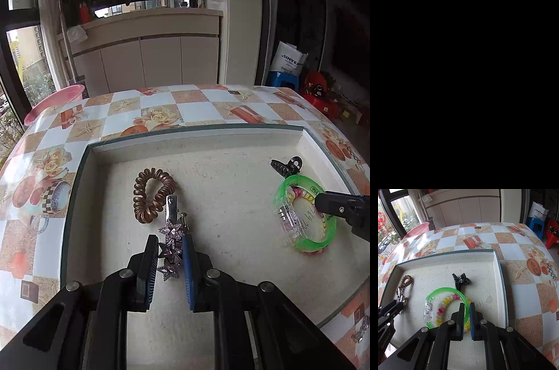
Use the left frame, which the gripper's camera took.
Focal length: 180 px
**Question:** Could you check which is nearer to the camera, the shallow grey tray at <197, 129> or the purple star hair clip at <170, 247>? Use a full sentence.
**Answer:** Of the shallow grey tray at <197, 129> and the purple star hair clip at <170, 247>, the lower depth value goes to the purple star hair clip.

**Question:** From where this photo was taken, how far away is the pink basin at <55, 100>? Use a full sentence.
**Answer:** The image puts the pink basin at <55, 100> at a depth of 77.1 cm.

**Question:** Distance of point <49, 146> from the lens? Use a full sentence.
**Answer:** The distance between the lens and point <49, 146> is 21.8 cm.

